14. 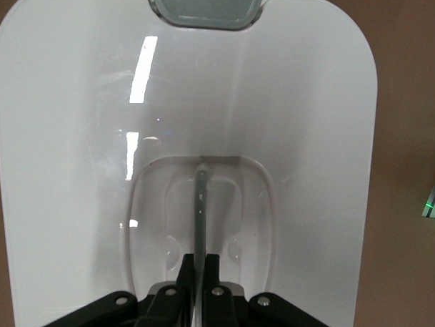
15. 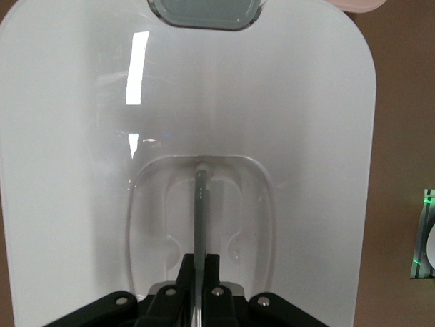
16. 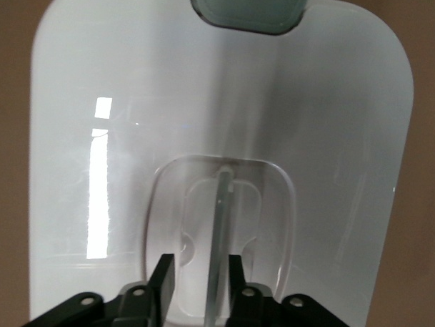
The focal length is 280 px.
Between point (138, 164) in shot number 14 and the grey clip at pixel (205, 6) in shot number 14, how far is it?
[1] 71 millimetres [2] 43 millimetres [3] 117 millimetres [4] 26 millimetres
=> 3
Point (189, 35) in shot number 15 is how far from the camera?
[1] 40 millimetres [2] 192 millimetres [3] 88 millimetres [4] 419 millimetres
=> 2
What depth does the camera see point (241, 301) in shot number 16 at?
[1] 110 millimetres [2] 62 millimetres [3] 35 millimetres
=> 1
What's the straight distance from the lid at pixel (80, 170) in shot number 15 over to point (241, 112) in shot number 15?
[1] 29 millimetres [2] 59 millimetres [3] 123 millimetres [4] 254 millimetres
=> 3
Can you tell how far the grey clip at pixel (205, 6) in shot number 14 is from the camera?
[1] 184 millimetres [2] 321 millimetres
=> 1
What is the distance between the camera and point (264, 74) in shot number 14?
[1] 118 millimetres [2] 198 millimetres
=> 2
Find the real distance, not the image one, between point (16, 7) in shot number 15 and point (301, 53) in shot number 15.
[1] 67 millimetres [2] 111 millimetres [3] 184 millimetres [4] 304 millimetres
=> 3
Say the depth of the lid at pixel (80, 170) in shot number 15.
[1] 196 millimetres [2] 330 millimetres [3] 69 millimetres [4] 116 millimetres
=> 1
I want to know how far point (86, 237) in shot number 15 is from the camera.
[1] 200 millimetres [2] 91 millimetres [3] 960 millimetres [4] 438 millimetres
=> 1
